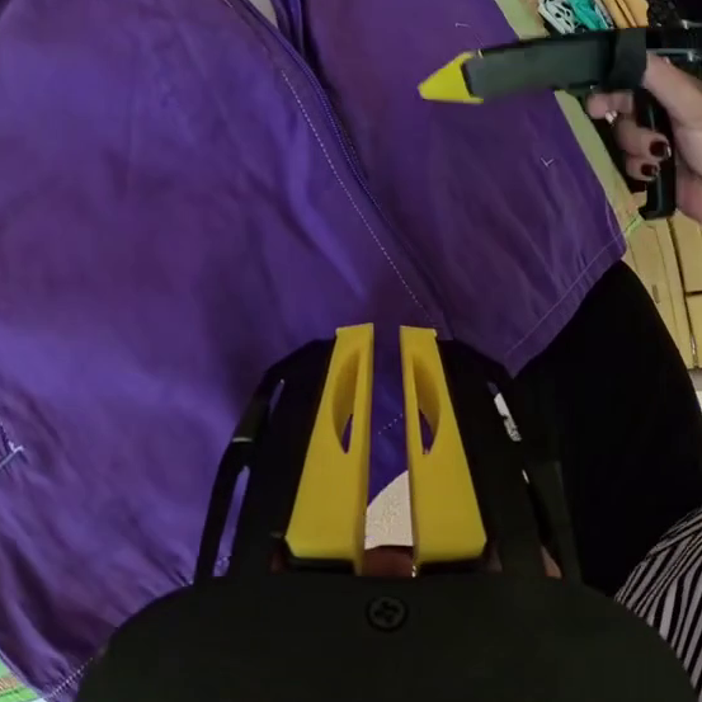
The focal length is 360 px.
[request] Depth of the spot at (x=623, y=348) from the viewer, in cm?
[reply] The camera is 28.5 cm from the spot at (x=623, y=348).
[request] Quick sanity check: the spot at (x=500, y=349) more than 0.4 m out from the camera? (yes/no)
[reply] no
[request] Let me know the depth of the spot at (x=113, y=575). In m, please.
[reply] Roughly 0.119 m from the viewpoint.
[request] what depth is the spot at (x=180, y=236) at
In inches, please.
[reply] 5.6 in, roughly.
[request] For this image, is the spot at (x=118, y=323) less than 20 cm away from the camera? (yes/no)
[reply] yes
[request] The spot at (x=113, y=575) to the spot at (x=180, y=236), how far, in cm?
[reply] Around 15.2 cm.
